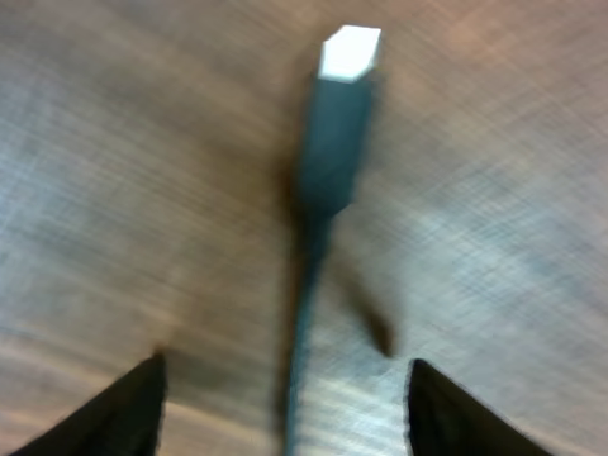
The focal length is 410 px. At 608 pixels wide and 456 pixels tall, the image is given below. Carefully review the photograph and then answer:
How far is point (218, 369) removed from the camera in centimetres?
9.6

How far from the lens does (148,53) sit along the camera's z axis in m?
0.070

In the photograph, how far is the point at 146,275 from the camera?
0.085 meters

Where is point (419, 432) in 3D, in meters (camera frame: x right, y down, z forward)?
(0.024, 0.043, 0.086)

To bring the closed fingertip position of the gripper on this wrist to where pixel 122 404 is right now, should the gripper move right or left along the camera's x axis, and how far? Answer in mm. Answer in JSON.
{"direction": "left", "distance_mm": 27}

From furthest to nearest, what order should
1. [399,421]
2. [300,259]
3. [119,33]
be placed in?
[399,421] > [300,259] > [119,33]

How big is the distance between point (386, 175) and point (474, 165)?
1.9 centimetres

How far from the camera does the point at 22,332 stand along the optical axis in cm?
8.6

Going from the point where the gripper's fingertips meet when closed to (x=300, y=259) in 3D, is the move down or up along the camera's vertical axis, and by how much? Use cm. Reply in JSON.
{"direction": "up", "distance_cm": 2.8}

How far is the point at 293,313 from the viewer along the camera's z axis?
0.307 ft

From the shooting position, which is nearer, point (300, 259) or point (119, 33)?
point (119, 33)

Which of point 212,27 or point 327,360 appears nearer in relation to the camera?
point 212,27

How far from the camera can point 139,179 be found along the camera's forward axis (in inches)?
3.06

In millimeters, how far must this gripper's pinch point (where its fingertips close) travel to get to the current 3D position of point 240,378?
12

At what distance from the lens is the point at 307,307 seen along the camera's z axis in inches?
3.68

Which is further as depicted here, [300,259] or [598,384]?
[598,384]

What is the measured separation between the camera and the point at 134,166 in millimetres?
77

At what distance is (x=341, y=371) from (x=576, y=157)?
71mm

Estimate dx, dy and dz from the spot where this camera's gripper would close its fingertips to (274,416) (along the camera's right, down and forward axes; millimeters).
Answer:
(-3, 13, 9)

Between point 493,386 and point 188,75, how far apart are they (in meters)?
0.106

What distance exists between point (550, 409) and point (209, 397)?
0.308 ft

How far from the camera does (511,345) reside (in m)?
0.106

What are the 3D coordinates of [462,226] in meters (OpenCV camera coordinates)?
(0.035, 0.000, 0.092)

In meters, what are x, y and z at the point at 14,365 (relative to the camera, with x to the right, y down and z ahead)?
(-0.065, 0.031, 0.089)

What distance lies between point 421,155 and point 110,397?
7.4 centimetres

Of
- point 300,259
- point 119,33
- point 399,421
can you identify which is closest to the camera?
point 119,33
